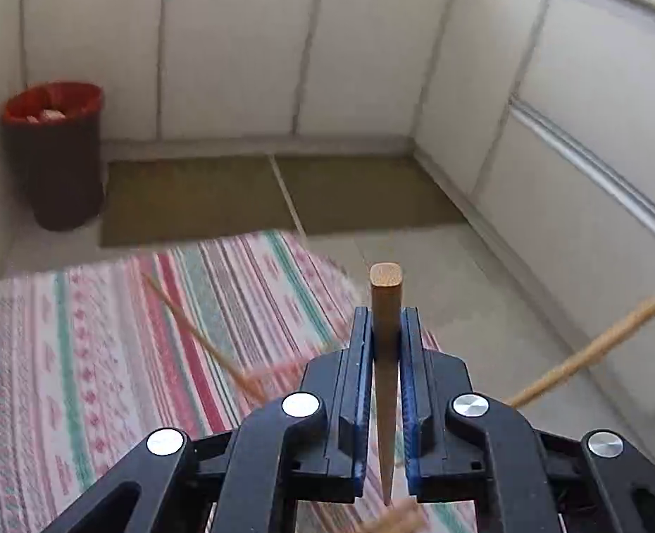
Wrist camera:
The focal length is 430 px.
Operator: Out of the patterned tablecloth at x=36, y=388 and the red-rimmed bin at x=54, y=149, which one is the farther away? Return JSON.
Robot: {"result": "red-rimmed bin"}
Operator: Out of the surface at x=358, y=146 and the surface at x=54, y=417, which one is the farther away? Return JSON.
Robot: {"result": "surface at x=358, y=146"}
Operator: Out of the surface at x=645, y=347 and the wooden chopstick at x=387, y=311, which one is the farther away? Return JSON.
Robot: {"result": "surface at x=645, y=347"}
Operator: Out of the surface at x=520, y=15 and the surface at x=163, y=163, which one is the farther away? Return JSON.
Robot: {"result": "surface at x=163, y=163"}
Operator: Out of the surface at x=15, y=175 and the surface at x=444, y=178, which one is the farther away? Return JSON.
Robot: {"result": "surface at x=444, y=178"}
